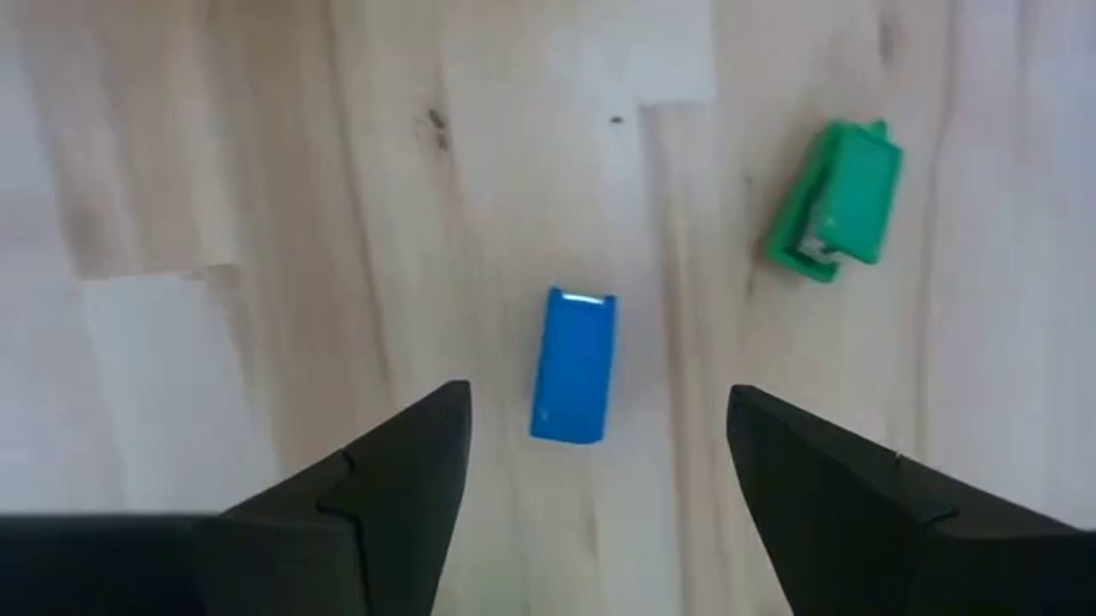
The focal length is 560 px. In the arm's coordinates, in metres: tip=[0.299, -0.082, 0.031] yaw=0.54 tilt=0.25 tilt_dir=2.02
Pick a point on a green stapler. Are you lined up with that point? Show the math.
Green stapler: pixel (836, 202)
Where the gripper would land: (589, 377)
Error right in the image ~ 0.054 m
Error up in the image ~ 0.041 m
Image right, in the arm's axes = (cos(yaw), sin(yaw)) = (cos(0.54), sin(0.54)) = (0.858, 0.514)
Image up, in the arm's axes = (-sin(yaw), cos(yaw)) = (-0.514, 0.858)
Move = error right * image right + error up * image up = 0.054 * (0.858, 0.514) + 0.041 * (-0.514, 0.858) = (0.025, 0.063) m
New position = tip + move = (0.299, -0.082) + (0.025, 0.063) = (0.324, -0.019) m
Distance to move = sqrt(0.025**2 + 0.063**2) = 0.068 m
Lined up (within 0.02 m)? 0.068 >= 0.02, so no
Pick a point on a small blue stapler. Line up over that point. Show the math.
Small blue stapler: pixel (574, 363)
Where the gripper would land: (589, 377)
Error right in the image ~ -0.004 m
Error up in the image ~ 0.003 m
Image right, in the arm's axes = (cos(yaw), sin(yaw)) = (cos(0.54), sin(0.54)) = (0.858, 0.514)
Image up, in the arm's axes = (-sin(yaw), cos(yaw)) = (-0.514, 0.858)
Move = error right * image right + error up * image up = -0.004 * (0.858, 0.514) + 0.003 * (-0.514, 0.858) = (-0.005, 0.001) m
New position = tip + move = (0.299, -0.082) + (-0.005, 0.001) = (0.294, -0.081) m
Distance to move = sqrt((-0.005)**2 + 0.001**2) = 0.005 m
Lined up before the move (within 0.02 m)? 0.005 < 0.02, so yes
